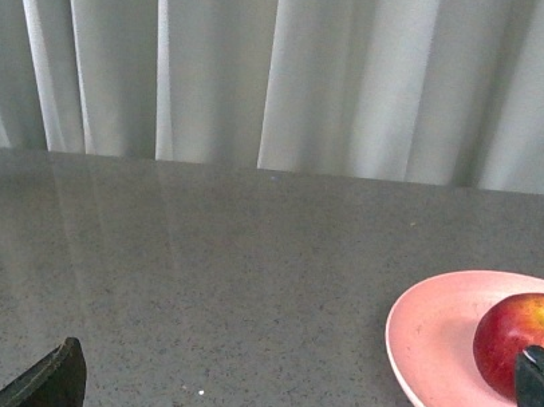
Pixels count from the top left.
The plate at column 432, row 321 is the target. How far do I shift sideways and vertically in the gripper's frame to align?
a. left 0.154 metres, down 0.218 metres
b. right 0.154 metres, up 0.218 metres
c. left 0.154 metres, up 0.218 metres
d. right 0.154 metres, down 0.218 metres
d.

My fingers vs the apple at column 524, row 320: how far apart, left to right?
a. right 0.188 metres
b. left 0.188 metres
a.

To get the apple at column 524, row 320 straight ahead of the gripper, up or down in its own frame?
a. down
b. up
a.

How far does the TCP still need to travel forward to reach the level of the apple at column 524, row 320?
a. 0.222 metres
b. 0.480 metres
a.

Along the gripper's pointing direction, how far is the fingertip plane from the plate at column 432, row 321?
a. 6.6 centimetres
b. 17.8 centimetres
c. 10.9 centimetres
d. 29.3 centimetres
d.

